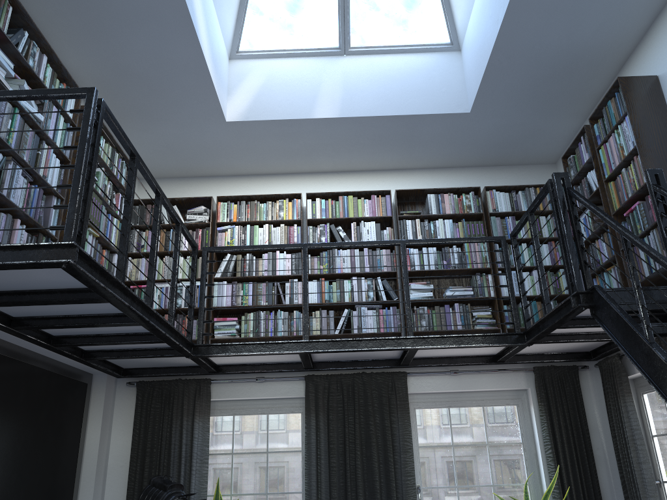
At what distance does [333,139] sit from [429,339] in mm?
2161

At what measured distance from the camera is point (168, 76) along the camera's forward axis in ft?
15.2

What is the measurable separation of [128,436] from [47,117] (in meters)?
3.00

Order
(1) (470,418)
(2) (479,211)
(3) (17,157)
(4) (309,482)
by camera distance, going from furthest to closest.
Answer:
(2) (479,211), (1) (470,418), (4) (309,482), (3) (17,157)

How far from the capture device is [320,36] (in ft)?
17.9

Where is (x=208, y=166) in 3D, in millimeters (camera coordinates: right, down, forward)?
(-1302, -625, 6024)

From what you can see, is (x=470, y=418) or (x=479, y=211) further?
(x=479, y=211)

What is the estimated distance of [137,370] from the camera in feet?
17.7

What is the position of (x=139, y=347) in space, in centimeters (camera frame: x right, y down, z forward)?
(-152, 94, 452)

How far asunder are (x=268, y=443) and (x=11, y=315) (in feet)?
8.68

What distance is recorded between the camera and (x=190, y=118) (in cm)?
520

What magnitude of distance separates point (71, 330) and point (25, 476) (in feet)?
3.54

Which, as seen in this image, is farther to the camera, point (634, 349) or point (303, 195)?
point (303, 195)

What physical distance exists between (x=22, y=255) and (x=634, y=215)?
3881 mm

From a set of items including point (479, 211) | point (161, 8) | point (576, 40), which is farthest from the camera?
point (479, 211)

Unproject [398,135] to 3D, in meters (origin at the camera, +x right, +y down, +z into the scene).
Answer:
(0.63, -0.88, 5.58)

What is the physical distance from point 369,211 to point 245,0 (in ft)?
7.45

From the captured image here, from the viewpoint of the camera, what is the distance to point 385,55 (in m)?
5.52

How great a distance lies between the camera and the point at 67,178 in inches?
153

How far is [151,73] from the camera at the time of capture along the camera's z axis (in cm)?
460

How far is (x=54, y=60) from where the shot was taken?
384cm

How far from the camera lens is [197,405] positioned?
5.23 metres

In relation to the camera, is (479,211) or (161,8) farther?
(479,211)
